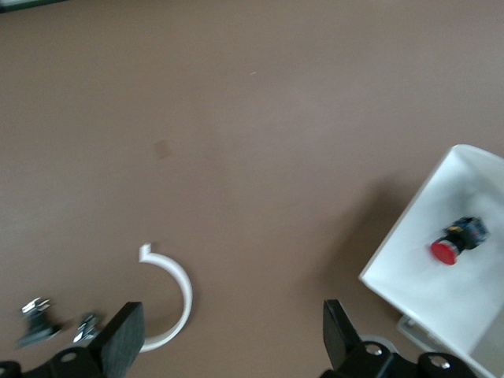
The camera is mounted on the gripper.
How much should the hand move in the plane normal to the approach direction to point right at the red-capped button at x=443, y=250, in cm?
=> 30.3 right, 5.4 down
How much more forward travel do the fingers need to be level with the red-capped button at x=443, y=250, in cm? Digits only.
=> 30.2
